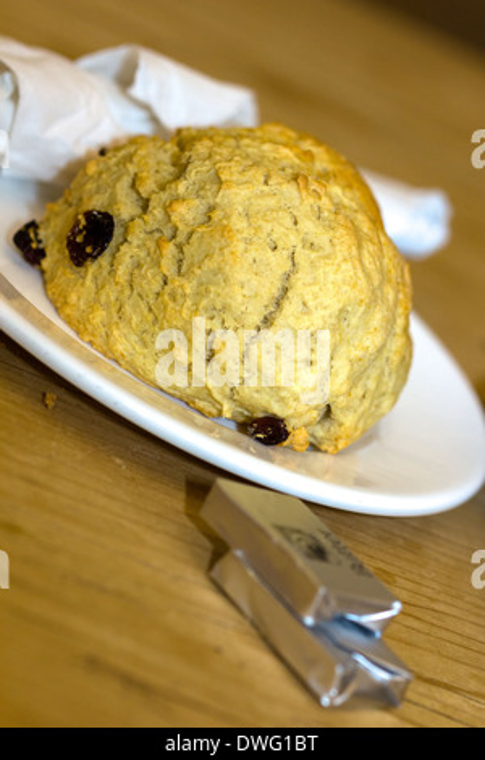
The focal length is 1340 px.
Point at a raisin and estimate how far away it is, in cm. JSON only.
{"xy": [89, 236], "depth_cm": 31.5}
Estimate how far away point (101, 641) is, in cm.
26.1
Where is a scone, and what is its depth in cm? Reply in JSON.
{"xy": [235, 270], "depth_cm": 30.3}
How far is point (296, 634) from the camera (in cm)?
26.9
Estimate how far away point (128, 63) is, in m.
0.40
